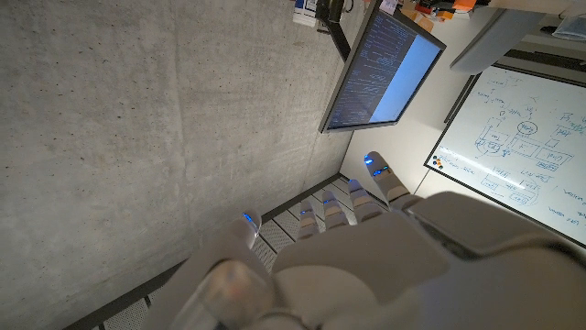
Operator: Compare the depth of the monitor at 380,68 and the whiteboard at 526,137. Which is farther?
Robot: the whiteboard
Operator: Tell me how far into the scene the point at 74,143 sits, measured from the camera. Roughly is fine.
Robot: 73 centimetres
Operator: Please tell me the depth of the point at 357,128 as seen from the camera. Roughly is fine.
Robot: 86 centimetres
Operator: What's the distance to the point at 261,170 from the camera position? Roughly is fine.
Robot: 154 centimetres
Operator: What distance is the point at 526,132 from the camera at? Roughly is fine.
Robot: 131 centimetres
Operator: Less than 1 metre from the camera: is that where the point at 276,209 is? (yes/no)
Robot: no
